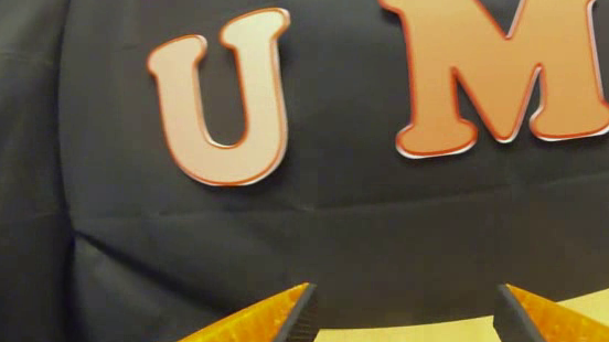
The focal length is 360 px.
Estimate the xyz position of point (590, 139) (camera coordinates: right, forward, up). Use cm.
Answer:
(49.7, 46.8, 5.7)

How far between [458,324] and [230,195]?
1.831 feet

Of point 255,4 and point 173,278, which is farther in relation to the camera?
point 173,278

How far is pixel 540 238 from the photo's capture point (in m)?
0.54

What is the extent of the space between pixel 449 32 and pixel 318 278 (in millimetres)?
574

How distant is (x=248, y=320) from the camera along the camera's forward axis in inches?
4.75

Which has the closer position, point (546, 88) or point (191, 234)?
point (546, 88)

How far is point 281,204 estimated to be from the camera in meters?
0.66

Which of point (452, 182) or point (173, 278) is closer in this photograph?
point (452, 182)

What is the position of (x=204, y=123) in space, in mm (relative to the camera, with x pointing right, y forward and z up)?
(-201, 674, 101)

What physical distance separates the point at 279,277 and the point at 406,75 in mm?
508

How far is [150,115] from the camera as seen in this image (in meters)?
0.71

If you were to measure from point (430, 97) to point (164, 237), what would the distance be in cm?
65.1

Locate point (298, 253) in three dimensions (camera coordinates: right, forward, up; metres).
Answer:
(-0.018, 0.676, -0.181)

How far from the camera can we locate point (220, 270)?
0.74 meters

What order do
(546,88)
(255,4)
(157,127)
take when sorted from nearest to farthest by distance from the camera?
(546,88)
(255,4)
(157,127)

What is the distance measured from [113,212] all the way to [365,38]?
2.391 feet

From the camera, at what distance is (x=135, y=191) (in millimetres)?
753

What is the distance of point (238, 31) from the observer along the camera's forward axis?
1.996ft

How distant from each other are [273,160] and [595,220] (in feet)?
2.08

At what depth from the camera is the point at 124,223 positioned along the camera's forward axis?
2.557 ft

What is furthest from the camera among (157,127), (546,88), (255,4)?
(157,127)

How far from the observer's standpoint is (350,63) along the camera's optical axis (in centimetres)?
56.3
